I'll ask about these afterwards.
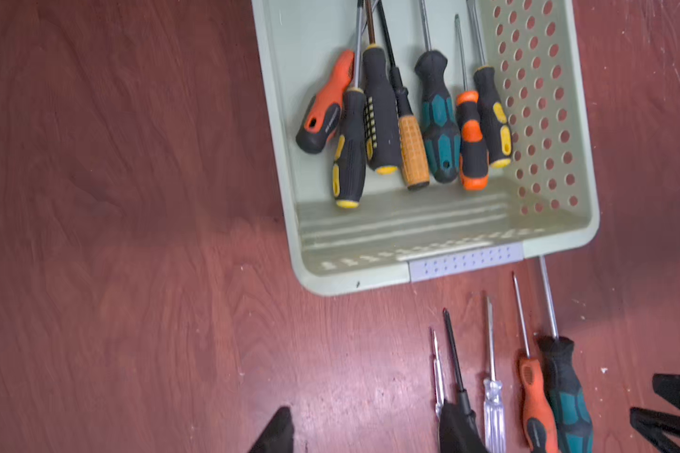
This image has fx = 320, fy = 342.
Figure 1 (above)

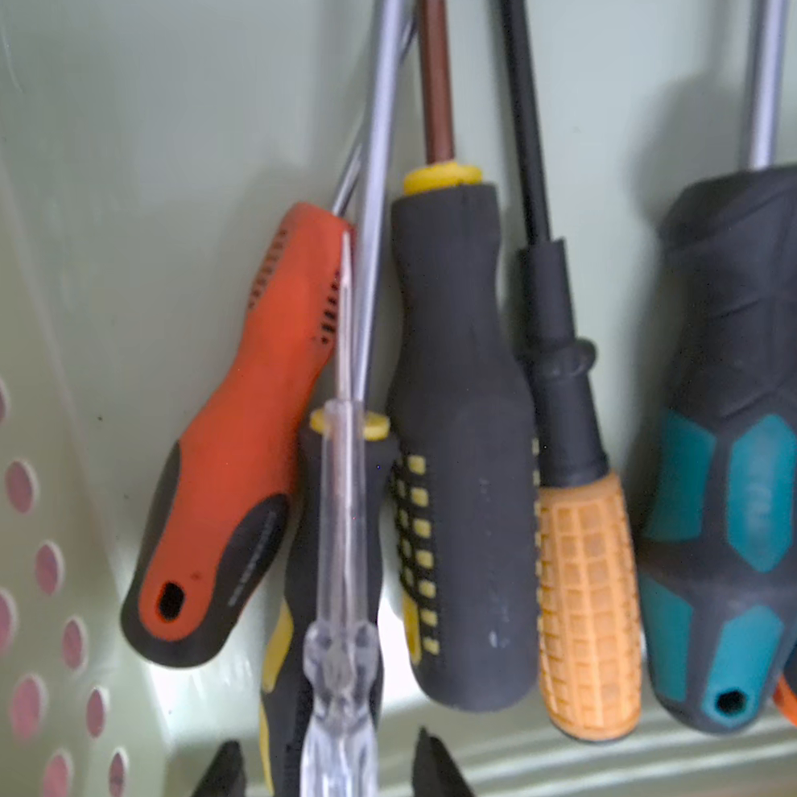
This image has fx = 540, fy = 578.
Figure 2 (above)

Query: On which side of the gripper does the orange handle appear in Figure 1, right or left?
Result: right
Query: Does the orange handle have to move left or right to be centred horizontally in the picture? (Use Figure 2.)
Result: right
